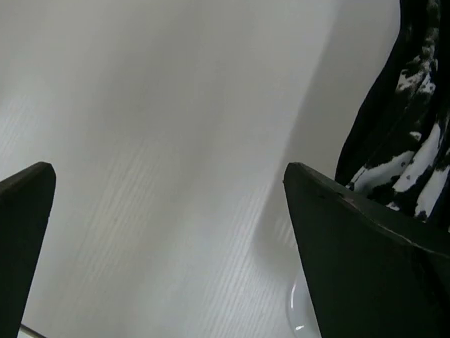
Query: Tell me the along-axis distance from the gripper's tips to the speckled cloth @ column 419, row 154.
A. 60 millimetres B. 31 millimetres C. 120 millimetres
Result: A
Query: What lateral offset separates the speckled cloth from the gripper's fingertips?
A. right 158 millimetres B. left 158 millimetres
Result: A
